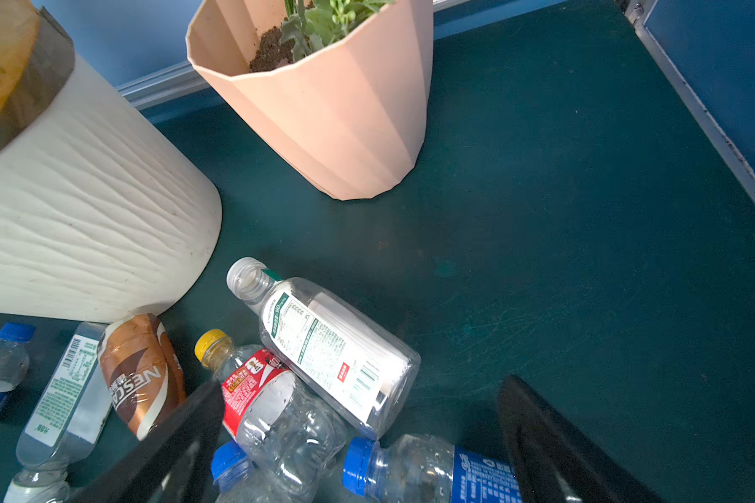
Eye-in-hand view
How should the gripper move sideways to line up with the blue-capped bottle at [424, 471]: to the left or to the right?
right
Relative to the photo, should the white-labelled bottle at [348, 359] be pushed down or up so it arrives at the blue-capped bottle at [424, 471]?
down
